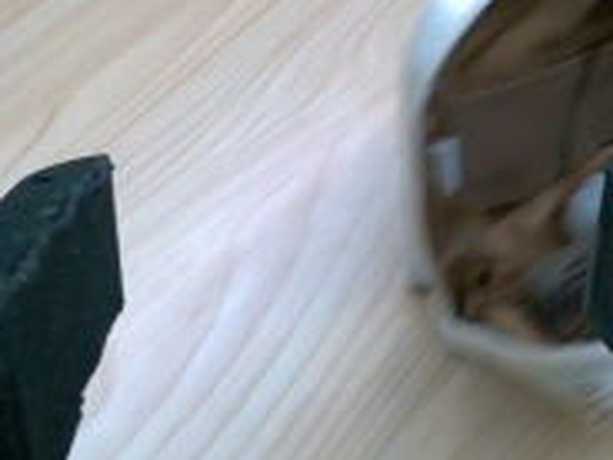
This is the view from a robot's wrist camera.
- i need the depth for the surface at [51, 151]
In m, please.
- 0.274 m
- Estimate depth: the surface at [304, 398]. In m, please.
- 0.217 m
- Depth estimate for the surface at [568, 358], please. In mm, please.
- 145 mm
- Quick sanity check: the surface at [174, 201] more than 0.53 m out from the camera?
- nope
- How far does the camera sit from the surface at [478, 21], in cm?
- 16.8 cm
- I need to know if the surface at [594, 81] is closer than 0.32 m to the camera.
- yep
